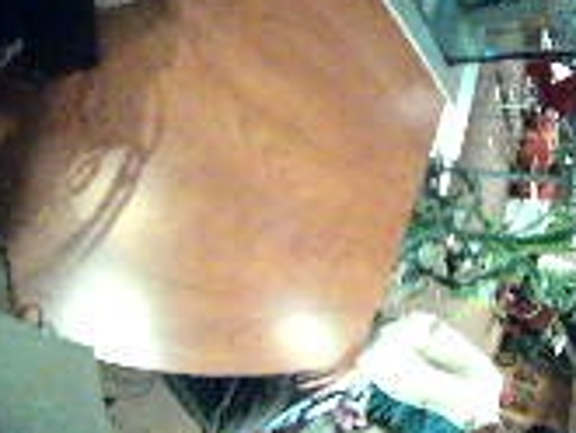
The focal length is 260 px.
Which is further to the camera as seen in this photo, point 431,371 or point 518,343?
point 518,343

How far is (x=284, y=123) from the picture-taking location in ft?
0.99

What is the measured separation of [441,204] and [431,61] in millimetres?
595

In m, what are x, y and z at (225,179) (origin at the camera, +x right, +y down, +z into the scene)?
(-0.068, -0.037, 0.287)

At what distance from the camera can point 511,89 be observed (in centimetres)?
256.9

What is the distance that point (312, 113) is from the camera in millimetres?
319

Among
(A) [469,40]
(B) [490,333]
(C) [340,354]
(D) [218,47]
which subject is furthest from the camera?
(B) [490,333]

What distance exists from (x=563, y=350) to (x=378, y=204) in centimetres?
708.8

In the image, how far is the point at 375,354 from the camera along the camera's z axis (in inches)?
28.58

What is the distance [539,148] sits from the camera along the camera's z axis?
9.130 ft

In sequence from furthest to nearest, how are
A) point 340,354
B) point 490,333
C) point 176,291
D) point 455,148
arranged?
point 490,333 > point 455,148 > point 340,354 > point 176,291

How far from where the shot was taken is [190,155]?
0.26 m

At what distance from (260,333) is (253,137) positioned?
249mm

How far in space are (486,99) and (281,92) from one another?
3273 mm

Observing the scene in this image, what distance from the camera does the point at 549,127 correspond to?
2.59m

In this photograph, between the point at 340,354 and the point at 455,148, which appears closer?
the point at 340,354

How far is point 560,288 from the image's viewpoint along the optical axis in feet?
8.90

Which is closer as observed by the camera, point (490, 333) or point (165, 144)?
point (165, 144)

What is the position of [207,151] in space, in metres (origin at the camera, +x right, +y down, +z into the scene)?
(-0.084, -0.062, 0.269)

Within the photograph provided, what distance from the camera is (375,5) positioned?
317 mm

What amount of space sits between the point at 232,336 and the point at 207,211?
16.3cm

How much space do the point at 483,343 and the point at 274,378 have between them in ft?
17.10

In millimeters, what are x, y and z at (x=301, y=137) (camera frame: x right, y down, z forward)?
(15, -97, 320)
